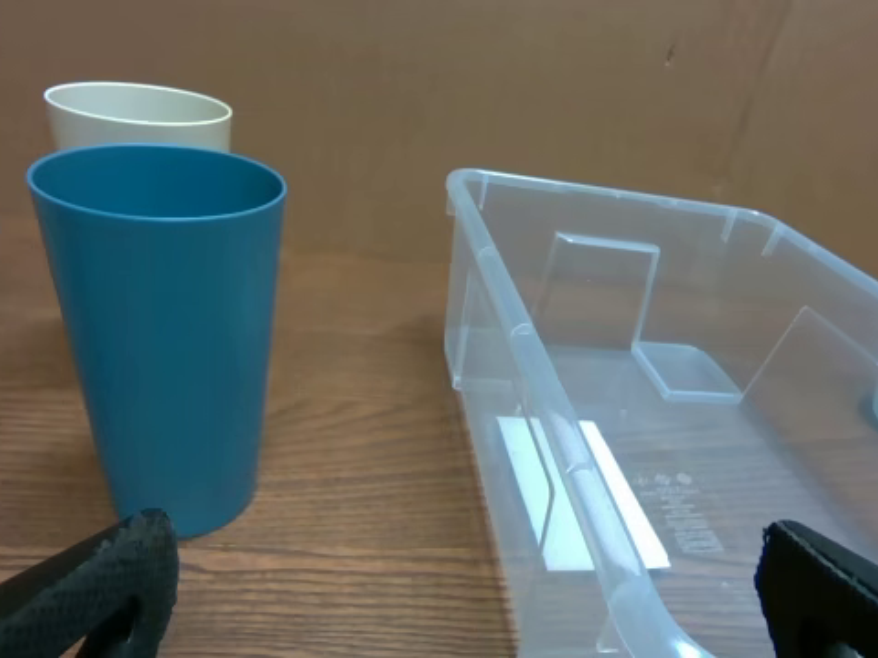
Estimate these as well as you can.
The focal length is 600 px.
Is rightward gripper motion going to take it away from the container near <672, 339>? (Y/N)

N

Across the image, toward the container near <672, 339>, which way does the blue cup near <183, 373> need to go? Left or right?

right

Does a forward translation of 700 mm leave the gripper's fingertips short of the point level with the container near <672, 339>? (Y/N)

N

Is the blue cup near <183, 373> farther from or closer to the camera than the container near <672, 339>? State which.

closer

